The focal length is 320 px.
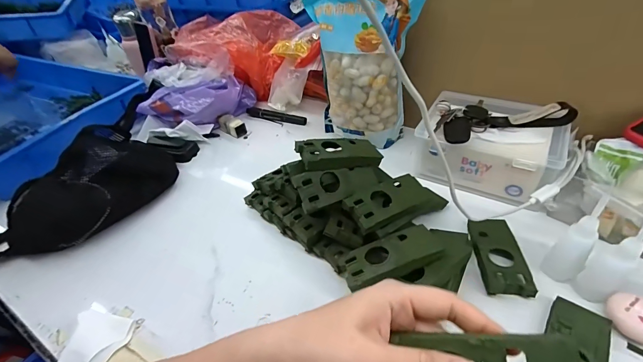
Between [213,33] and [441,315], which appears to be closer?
[441,315]

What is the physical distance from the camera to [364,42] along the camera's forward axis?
484mm

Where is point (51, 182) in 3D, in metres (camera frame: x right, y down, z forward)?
(-0.387, 0.001, 0.462)

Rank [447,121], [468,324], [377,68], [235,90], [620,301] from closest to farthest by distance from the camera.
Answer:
[468,324]
[620,301]
[447,121]
[377,68]
[235,90]

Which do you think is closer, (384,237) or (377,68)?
(384,237)

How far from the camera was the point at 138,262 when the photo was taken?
1.498 feet

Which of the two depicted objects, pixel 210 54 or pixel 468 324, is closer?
pixel 468 324

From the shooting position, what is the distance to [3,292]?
1.362 feet

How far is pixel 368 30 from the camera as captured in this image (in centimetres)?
48.0

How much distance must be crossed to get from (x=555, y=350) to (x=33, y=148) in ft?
2.473

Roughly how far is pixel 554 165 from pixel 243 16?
0.655 meters

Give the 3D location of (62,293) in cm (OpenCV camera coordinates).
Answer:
(-34.0, 14.7, 42.2)

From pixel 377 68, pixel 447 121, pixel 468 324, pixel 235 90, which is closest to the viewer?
pixel 468 324

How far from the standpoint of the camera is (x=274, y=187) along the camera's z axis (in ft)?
1.441

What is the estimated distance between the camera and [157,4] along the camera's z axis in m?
0.757

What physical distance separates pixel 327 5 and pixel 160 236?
1.425 feet

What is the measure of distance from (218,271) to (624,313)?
42.8 centimetres

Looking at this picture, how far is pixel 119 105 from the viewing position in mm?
677

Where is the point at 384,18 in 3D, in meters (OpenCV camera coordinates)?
(0.090, -0.232, 0.462)

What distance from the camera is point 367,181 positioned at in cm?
39.8

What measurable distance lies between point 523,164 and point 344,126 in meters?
0.281

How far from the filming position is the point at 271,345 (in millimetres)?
205

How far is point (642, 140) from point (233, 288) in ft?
1.709
